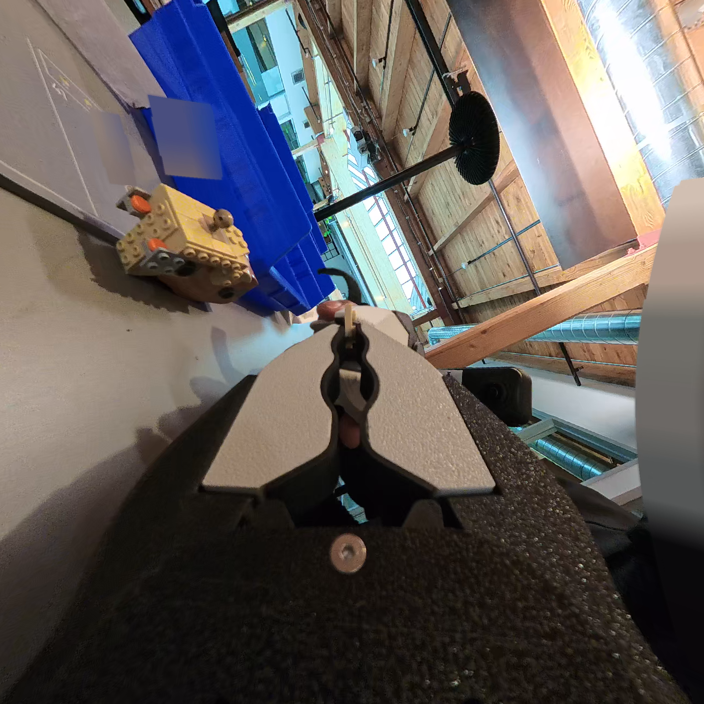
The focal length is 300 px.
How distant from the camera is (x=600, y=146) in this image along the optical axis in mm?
1898

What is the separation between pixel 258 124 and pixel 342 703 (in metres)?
0.360

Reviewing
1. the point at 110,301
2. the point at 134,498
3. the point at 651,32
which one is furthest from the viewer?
the point at 651,32

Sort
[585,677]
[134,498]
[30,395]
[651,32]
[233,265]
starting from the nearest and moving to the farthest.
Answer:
[585,677] → [134,498] → [30,395] → [233,265] → [651,32]

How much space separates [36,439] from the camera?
0.277ft

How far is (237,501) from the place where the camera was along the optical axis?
60mm

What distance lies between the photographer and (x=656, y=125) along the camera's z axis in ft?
4.579

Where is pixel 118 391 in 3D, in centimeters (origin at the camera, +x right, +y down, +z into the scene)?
(-9.4, 1.6, 11.9)

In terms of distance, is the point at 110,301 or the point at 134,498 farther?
the point at 110,301

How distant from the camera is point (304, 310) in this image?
0.461 metres

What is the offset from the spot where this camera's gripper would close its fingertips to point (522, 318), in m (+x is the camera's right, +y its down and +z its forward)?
(1.003, -0.188, 1.592)

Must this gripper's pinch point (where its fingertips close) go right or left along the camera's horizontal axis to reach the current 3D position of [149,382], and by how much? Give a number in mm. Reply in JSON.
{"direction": "left", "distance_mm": 93}

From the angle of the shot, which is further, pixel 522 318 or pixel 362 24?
pixel 362 24

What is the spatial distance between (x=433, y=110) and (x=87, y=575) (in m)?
5.296

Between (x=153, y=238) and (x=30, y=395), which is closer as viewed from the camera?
(x=30, y=395)

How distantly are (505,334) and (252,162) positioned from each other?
178.2cm

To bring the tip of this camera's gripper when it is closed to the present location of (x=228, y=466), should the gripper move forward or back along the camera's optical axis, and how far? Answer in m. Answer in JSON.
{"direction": "back", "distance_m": 0.076}

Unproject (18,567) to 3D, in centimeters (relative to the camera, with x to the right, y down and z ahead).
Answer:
(-7.9, 5.1, 6.9)

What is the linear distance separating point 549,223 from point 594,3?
3.395 ft

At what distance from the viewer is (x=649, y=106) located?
1.392 m

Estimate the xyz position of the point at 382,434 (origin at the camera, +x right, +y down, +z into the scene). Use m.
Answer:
(0.008, 0.021, 0.075)

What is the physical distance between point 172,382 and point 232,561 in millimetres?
129

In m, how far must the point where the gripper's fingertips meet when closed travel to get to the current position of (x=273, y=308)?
0.310

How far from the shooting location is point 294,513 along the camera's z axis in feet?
0.234

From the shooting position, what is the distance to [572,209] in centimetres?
201.9

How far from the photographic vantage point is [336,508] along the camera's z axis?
296 millimetres

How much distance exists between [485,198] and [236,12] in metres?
5.263
